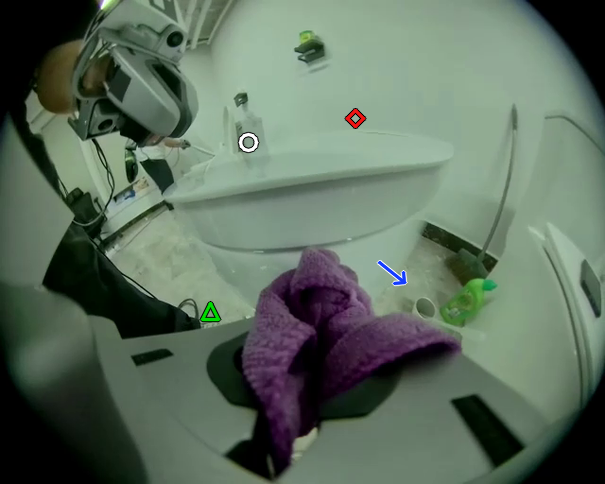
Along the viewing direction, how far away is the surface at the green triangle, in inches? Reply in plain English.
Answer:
Along the camera's viewing axis, the surface at the green triangle is 19.7 inches out.
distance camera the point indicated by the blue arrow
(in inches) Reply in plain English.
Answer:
Looking through the camera, the point indicated by the blue arrow is about 21.2 inches away.
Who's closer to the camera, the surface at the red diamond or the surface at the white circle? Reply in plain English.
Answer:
Between the surface at the red diamond and the surface at the white circle, the one that comes first in depth is the surface at the red diamond.
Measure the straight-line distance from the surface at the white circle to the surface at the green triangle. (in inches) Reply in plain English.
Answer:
Going straight from the surface at the white circle to the surface at the green triangle covers 42.6 inches.
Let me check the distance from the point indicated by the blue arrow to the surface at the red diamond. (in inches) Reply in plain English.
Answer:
The distance of the point indicated by the blue arrow from the surface at the red diamond is about 35.4 inches.
